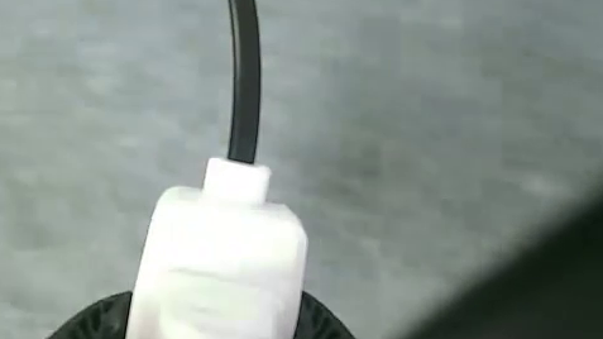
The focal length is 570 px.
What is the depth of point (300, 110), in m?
0.20
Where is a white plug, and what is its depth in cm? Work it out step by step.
Position in the image: (214, 310)
Opposite edges: (133, 297), (295, 327)
Apparent size = √((295 - 133)² + (327 - 297)²) = 165 px
Physical size ≈ 3.3 cm
Depth = focal length · physical size / apparent size = 570 · 3.3 / 165 = 11.4 cm
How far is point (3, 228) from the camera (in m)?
0.21
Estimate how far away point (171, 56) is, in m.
0.20
